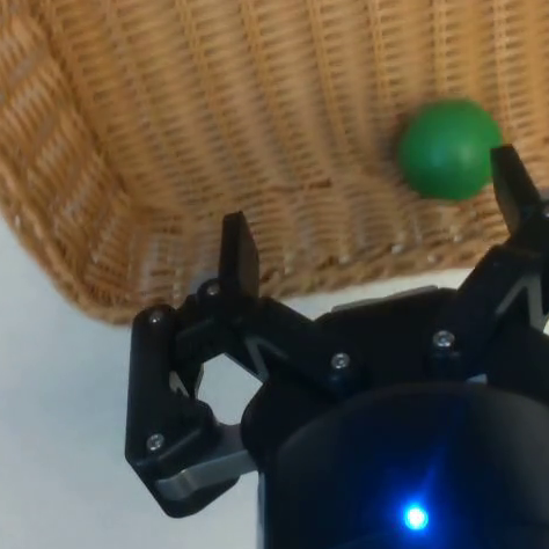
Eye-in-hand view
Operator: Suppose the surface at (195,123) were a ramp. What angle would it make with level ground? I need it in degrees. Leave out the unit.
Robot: 2
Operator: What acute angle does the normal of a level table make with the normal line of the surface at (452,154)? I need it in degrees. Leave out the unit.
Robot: 22
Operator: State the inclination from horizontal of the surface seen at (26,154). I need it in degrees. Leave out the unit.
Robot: 68
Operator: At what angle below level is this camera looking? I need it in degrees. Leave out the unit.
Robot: 57
